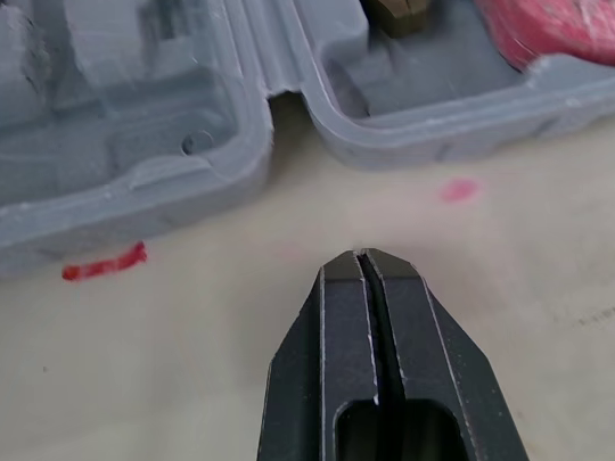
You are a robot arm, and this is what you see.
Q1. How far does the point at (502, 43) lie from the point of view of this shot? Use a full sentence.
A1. Looking through the camera, the point at (502, 43) is about 11.2 cm away.

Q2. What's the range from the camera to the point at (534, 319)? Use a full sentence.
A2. The point at (534, 319) lies at roughly 9.5 cm from the camera.

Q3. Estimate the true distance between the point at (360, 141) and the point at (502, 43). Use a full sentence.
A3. The estimated distance from the point at (502, 43) to the point at (360, 141) is 5.1 cm.

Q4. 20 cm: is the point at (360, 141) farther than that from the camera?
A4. no

